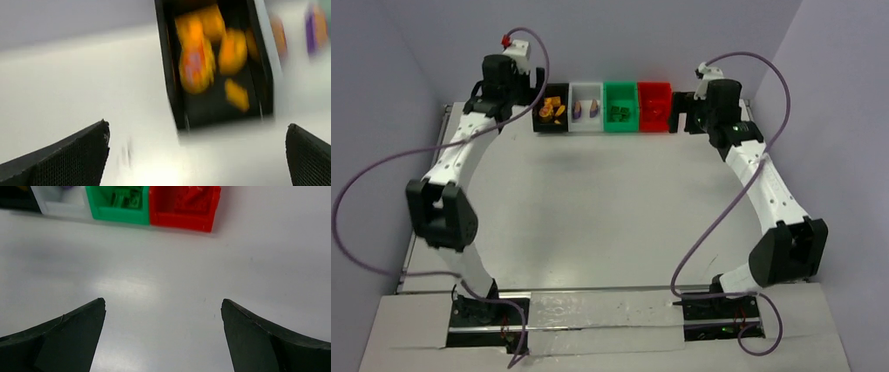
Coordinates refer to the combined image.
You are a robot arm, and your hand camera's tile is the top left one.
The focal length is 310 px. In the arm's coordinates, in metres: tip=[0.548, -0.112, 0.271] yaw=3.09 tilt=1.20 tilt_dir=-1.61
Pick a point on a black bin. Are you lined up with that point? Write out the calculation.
Black bin: at (225, 117)
Where the gripper would land, going straight down: (210, 168)
Error right in the picture ≈ 0.018 m
Error up in the picture ≈ 0.058 m
Picture right, in the arm's axes = (cos(yaw), sin(yaw)) = (cos(3.09), sin(3.09)) = (-0.999, 0.052)
Picture up, in the arm's axes = (-sin(yaw), cos(yaw)) = (-0.052, -0.999)
Move = error right × picture right + error up × picture up = 0.018 × (-0.999, 0.052) + 0.058 × (-0.052, -0.999) = (-0.021, -0.057) m
Goal = tip + move = (0.548, -0.112) + (-0.021, -0.057) = (0.527, -0.169) m
Length of the move = √((-0.021)² + (-0.057)²) = 0.061 m
Lined up (within 0.02 m)? 0.061 ≥ 0.02, so no
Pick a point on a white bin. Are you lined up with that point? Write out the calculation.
White bin: at (318, 78)
Where the gripper would land, going straight down: (210, 168)
Error right in the picture ≈ 0.148 m
Error up in the picture ≈ 0.121 m
Picture right, in the arm's axes = (cos(yaw), sin(yaw)) = (cos(3.09), sin(3.09)) = (-0.999, 0.052)
Picture up, in the arm's axes = (-sin(yaw), cos(yaw)) = (-0.052, -0.999)
Move = error right × picture right + error up × picture up = 0.148 × (-0.999, 0.052) + 0.121 × (-0.052, -0.999) = (-0.154, -0.113) m
Goal = tip + move = (0.548, -0.112) + (-0.154, -0.113) = (0.394, -0.225) m
Length of the move = √((-0.154)² + (-0.113)²) = 0.191 m
Lined up (within 0.02 m)? 0.191 ≥ 0.02, so no
